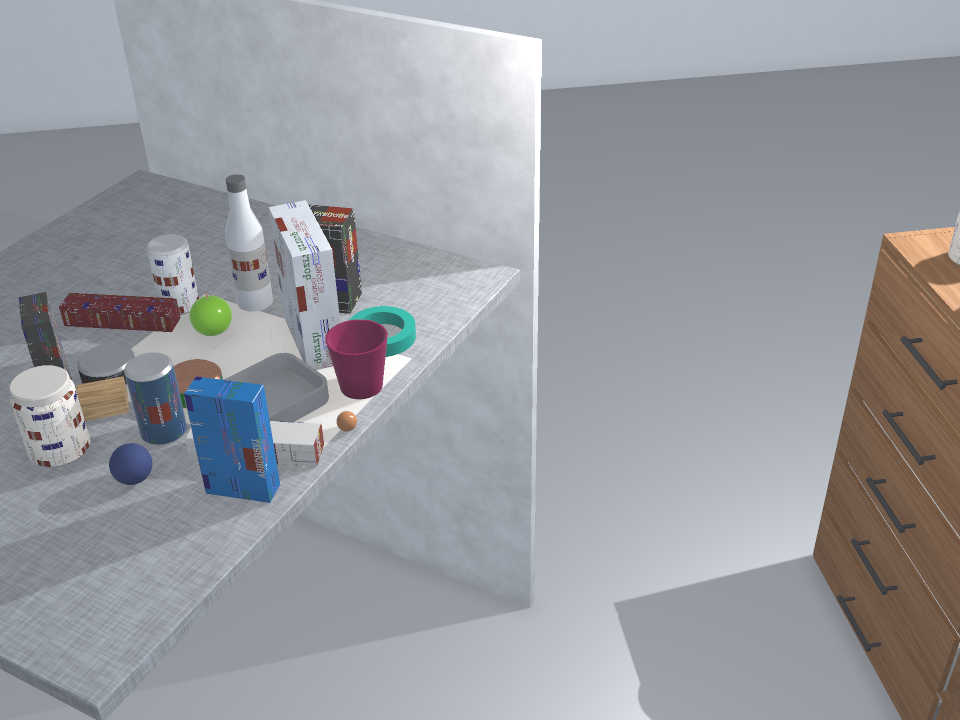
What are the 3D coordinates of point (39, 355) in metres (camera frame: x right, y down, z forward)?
(-0.622, -0.006, 1.587)

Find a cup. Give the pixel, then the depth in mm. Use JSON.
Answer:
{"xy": [360, 367], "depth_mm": 1638}

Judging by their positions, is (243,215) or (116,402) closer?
(116,402)

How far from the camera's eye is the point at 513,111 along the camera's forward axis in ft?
6.072

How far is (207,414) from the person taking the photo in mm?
1435

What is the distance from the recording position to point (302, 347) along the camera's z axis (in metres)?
1.733

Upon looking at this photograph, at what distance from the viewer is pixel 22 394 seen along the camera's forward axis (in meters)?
1.509

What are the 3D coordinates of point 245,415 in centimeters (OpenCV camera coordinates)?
(-29.6, 7.0, 142.1)

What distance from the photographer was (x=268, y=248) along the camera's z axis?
205.2cm

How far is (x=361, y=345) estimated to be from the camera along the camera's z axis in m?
1.710

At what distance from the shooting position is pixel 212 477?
150.2 centimetres

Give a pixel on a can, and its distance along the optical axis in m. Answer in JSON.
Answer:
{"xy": [173, 270], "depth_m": 1.824}

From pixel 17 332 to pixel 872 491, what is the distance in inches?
64.67

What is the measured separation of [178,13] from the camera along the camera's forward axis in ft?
6.863

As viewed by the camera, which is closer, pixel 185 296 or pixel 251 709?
pixel 185 296

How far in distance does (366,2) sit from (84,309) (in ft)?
10.056

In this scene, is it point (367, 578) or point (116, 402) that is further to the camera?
point (367, 578)

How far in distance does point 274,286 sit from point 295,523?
38.63 inches

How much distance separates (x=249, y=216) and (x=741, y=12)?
362.3 centimetres
